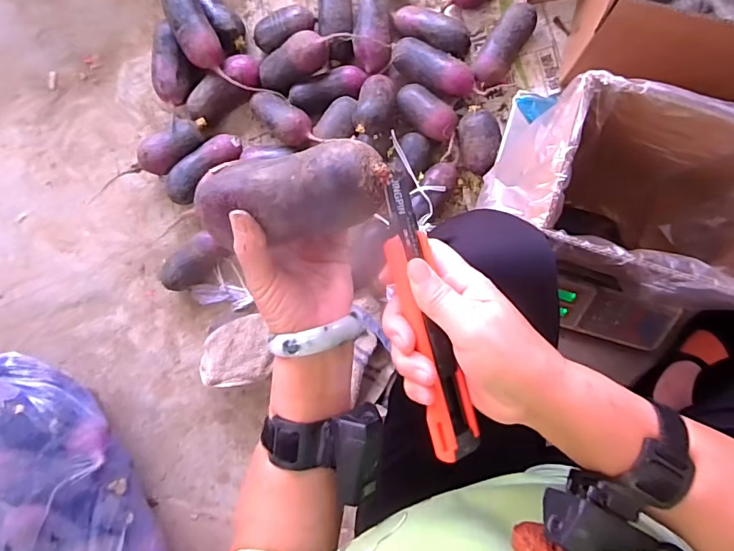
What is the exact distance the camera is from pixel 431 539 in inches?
10.91

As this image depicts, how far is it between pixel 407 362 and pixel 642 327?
0.563 meters

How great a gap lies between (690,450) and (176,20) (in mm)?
816

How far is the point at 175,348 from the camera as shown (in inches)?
33.20

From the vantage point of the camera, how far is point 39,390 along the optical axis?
76.8 cm

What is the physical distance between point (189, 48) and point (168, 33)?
66 mm

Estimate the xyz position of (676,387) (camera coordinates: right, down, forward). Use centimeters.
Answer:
(42.9, 15.5, 59.3)

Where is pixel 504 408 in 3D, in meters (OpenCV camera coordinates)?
(0.083, 0.079, 0.267)

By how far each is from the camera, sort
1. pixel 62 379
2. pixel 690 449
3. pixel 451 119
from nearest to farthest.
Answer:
pixel 690 449, pixel 451 119, pixel 62 379

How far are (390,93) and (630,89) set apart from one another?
1.267 ft

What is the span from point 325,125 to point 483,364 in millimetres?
556

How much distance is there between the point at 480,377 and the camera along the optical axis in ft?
0.860

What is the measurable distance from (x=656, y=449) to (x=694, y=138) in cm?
30.3

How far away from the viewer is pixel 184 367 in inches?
33.29

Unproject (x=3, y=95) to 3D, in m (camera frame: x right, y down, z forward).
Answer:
(-0.630, -0.316, 0.880)

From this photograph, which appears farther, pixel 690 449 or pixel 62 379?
pixel 62 379

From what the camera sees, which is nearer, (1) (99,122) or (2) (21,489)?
(2) (21,489)

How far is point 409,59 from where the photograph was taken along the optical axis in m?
0.697

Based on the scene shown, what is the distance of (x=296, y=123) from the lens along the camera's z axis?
2.359 feet

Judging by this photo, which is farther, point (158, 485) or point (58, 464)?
point (158, 485)

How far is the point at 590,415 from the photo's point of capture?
25.2 centimetres

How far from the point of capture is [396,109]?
0.719 m

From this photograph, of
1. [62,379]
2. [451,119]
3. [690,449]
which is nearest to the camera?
[690,449]
